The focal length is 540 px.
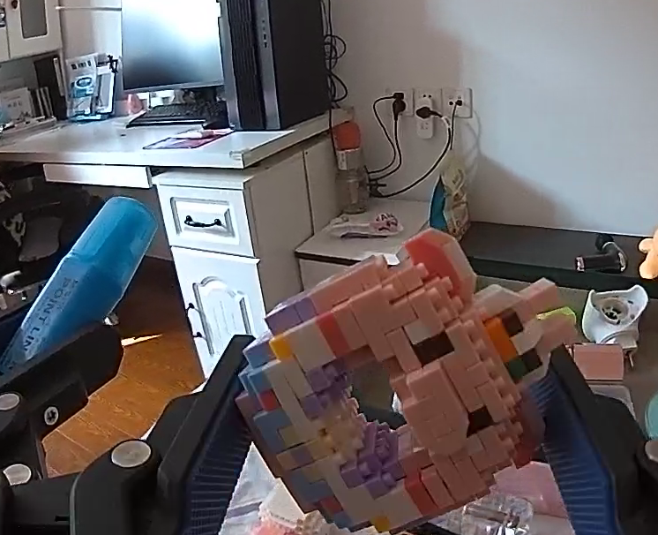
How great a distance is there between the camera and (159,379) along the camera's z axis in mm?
1673

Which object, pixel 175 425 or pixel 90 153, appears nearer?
pixel 175 425

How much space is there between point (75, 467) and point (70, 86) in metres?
1.621

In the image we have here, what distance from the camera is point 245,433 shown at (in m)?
0.101

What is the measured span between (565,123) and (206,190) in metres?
0.943

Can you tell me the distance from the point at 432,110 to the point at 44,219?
1.366 meters

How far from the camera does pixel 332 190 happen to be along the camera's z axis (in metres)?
1.536

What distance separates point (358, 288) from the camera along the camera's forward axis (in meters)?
0.095

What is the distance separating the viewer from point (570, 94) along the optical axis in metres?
1.278

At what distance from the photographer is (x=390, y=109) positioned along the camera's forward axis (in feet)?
5.000

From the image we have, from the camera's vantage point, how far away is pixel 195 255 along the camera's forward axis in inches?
54.44

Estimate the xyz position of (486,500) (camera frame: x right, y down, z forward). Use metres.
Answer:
(0.090, 0.142, 0.297)

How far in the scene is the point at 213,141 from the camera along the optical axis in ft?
4.431

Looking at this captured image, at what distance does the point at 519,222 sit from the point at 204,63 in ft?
3.537

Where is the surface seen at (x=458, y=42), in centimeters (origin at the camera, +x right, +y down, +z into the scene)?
(34.5, -61.0, 136.3)

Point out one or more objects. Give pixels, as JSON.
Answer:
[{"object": "pastel brick model", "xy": [405, 400]}]

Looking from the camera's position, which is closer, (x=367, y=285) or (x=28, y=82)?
(x=367, y=285)

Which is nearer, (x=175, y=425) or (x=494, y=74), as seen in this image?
(x=175, y=425)
